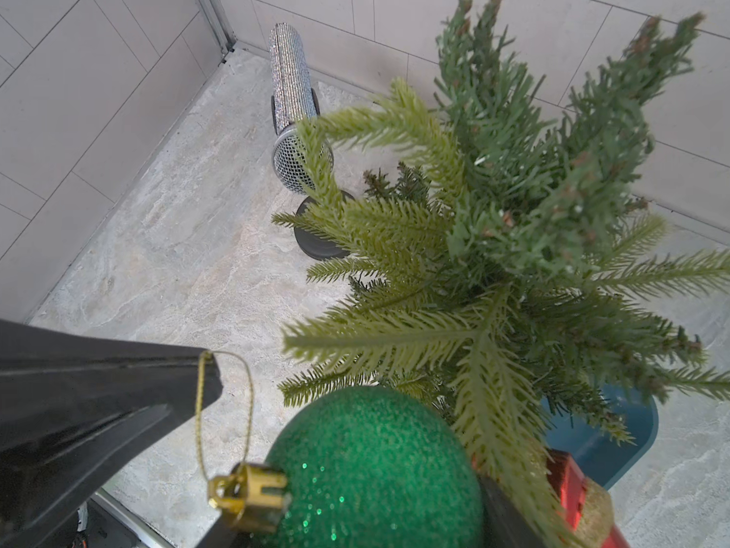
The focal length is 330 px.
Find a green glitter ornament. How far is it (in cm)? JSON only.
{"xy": [384, 514], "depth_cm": 6.5}
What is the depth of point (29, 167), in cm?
49.8
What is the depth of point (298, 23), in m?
0.557
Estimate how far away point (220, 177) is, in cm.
59.1
